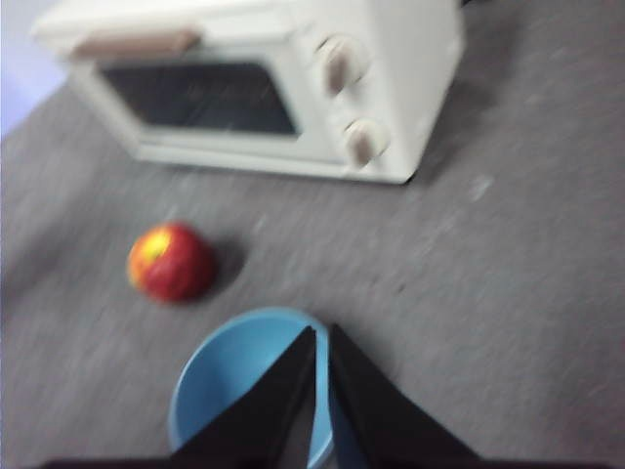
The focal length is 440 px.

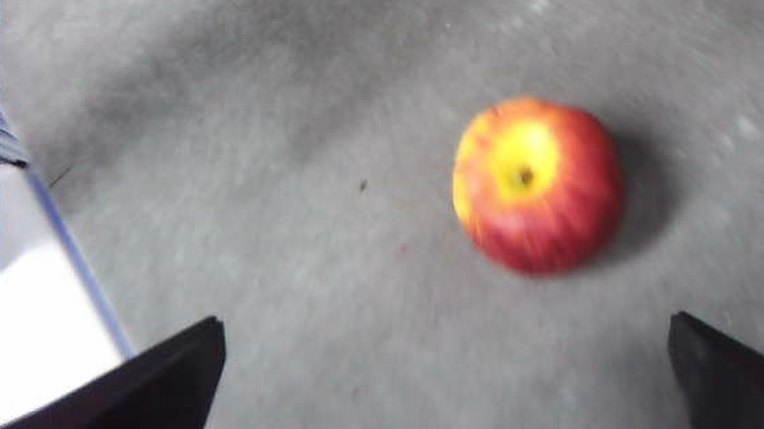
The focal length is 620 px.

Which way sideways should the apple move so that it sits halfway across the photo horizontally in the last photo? Left.
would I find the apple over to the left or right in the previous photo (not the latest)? Left.
